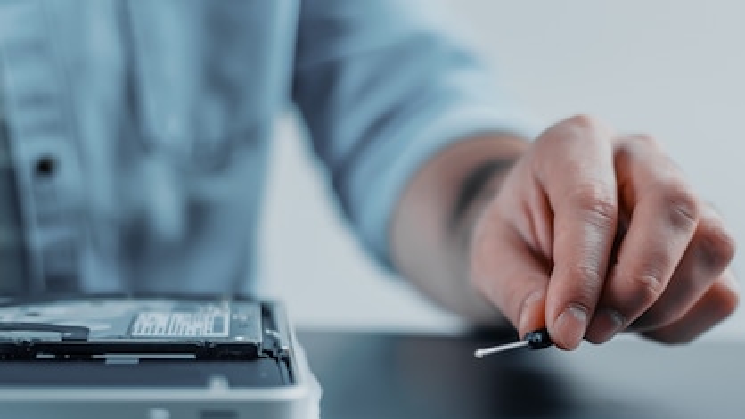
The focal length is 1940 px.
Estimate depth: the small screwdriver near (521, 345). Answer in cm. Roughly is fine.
Maybe 61 centimeters.
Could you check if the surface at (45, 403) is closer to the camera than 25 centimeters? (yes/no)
No
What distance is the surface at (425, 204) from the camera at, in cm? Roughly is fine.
Looks like 87 centimeters.
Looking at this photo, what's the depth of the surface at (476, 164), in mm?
Roughly 850 millimeters from the viewpoint.
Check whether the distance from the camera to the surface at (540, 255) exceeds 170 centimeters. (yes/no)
No
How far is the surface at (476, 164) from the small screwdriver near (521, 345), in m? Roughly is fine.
Around 0.25 meters, point to point.
